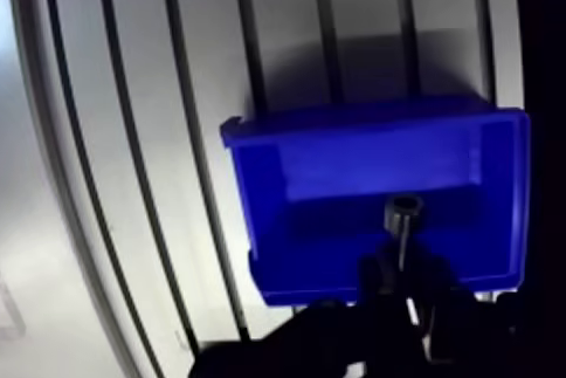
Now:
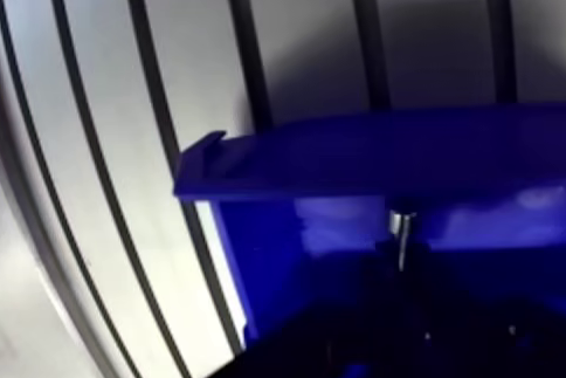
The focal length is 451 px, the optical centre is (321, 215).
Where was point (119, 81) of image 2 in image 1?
[158, 84]
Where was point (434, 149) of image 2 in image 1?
[371, 115]
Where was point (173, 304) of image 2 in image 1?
[183, 255]
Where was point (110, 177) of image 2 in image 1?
[140, 156]
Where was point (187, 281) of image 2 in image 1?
[196, 233]
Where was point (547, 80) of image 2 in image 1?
[440, 80]
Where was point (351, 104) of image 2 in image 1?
[318, 99]
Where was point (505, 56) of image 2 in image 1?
[413, 67]
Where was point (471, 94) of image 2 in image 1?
[393, 91]
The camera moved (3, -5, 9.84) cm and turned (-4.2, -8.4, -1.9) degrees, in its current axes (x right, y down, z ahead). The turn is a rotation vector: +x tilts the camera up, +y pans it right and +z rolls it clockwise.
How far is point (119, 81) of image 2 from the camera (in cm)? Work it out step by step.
Match in image 1: (158, 84)
Lens distortion: too large to triangulate
Depth by eye ≈ 19.3 cm
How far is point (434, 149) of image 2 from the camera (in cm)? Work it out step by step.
Match in image 1: (371, 115)
Lens distortion: small
Corrected for the turn = (371, 115) rotated by (4.2, 8.4, 1.9) degrees = (445, 79)
Shift in y = 79 - 149 = -70 px
Pixels from centre = 79 - 215 = -136 px
Depth = (focal length × move down - pixels from centre × move ahead) / shift = (451 × (-5) - (-136) × 9.84) / (-70) = (-2255 - (-1338.24)) / (-70) = -916.76 / (-70) = 13.1 cm
